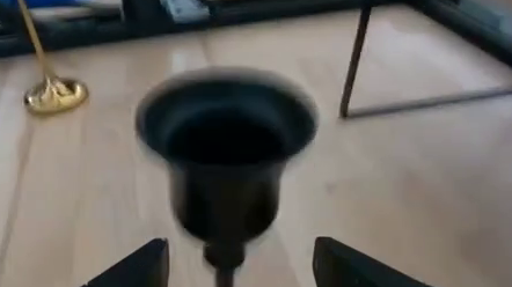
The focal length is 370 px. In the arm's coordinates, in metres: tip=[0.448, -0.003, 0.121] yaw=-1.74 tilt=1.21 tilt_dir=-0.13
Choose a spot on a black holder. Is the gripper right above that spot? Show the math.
Black holder: pixel (227, 122)
Spot straight below the gripper: (243, 252)
Offset right in the picture ≈ -0.001 m
Offset up in the picture ≈ 0.003 m
Picture right, in the arm's axes = (cos(yaw), sin(yaw)) = (cos(-1.74), sin(-1.74)) = (-0.168, -0.986)
Picture up, in the arm's axes = (-sin(yaw), cos(yaw)) = (0.986, -0.168)
Move = offset right × picture right + offset up × picture up = -0.001 × (-0.168, -0.986) + 0.003 × (0.986, -0.168) = (0.003, 0.000) m
Goal = tip + move = (0.448, -0.003) + (0.003, 0.000) = (0.451, -0.003) m
Length of the move = √(0.003² + 0.000²) = 0.003 m
Lined up (within 0.02 m)? 0.003 < 0.02, so yes
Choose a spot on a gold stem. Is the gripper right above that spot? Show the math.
Gold stem: pixel (49, 74)
Spot straight below the gripper: (243, 252)
Offset right in the picture ≈ -0.208 m
Offset up in the picture ≈ 0.348 m
Picture right, in the arm's axes = (cos(yaw), sin(yaw)) = (cos(-1.74), sin(-1.74)) = (-0.168, -0.986)
Picture up, in the arm's axes = (-sin(yaw), cos(yaw)) = (0.986, -0.168)
Move = offset right × picture right + offset up × picture up = -0.208 × (-0.168, -0.986) + 0.348 × (0.986, -0.168) = (0.378, 0.147) m
Goal = tip + move = (0.448, -0.003) + (0.378, 0.147) = (0.826, 0.144) m
Length of the move = √(0.378² + 0.147²) = 0.406 m
Lined up (within 0.02 m)? 0.406 ≥ 0.02, so no
